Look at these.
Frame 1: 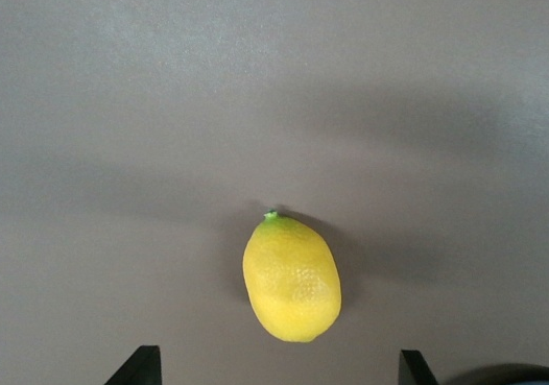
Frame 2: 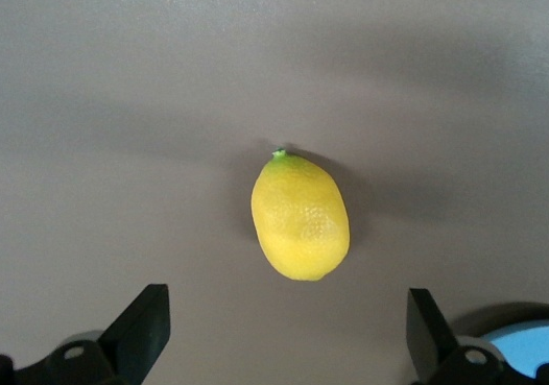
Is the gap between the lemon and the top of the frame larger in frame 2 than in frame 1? no
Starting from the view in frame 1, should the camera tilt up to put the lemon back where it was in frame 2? no
